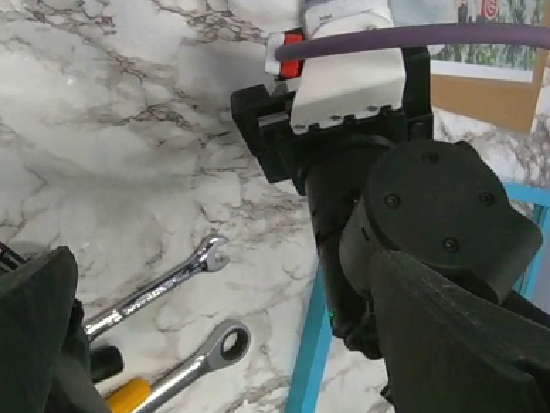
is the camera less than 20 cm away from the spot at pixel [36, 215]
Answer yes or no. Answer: No
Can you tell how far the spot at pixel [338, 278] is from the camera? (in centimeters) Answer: Approximately 29 cm.
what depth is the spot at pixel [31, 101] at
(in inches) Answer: The spot at pixel [31, 101] sits about 13 in away.
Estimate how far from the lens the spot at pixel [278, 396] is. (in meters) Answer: Around 0.53 m.
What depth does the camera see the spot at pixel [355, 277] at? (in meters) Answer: Close to 0.26 m.
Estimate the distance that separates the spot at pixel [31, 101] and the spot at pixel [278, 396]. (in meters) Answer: About 0.35 m, straight-line.
